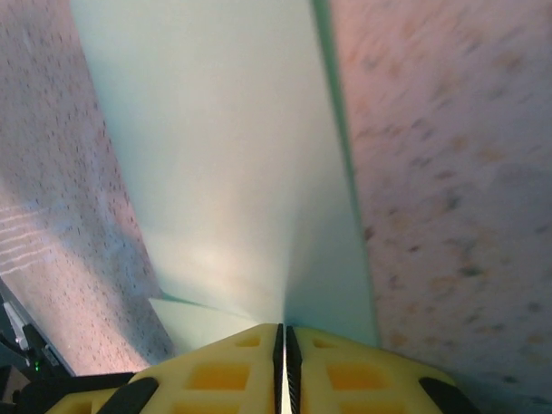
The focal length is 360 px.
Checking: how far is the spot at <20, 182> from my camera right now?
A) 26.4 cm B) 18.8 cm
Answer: A
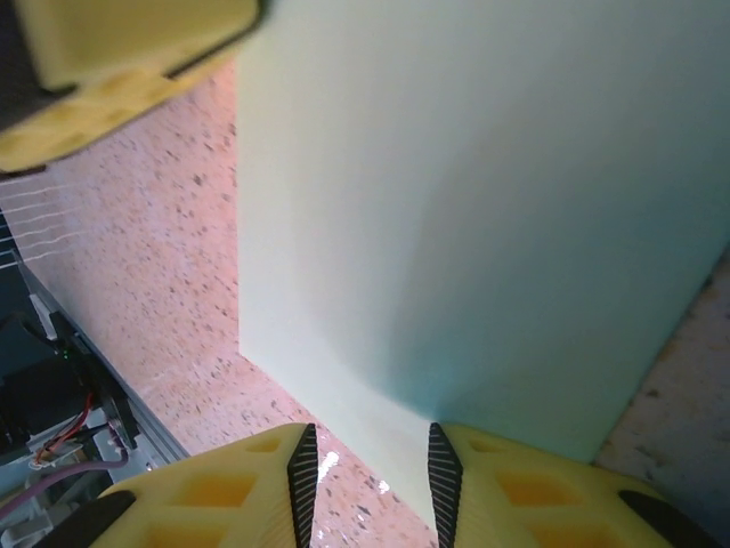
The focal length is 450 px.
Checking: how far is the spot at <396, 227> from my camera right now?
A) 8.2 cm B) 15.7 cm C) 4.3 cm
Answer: A
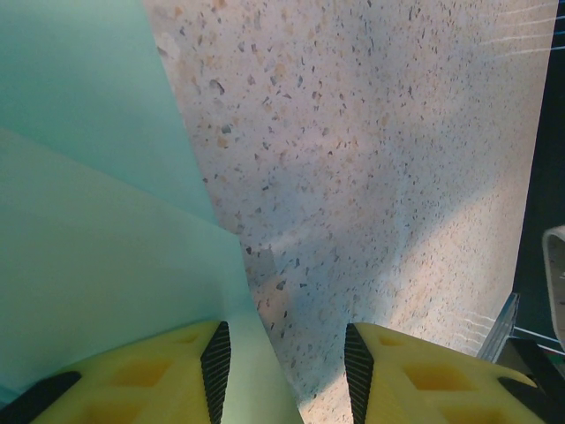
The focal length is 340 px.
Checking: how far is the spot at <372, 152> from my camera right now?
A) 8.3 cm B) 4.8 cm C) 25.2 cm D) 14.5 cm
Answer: D
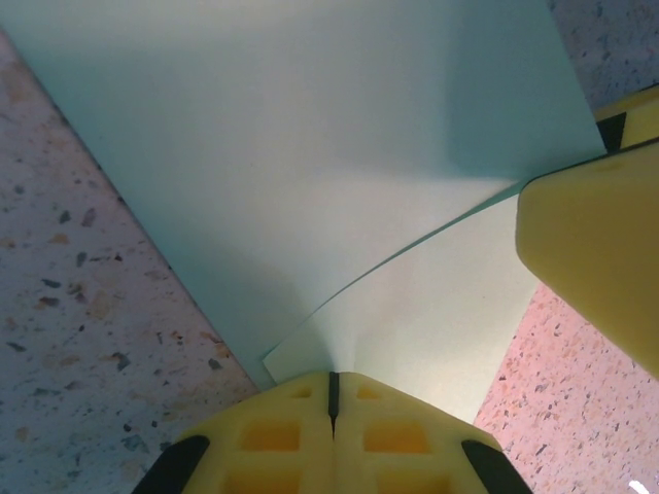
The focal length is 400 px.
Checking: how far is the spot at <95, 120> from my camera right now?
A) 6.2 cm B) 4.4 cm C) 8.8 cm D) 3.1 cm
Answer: A
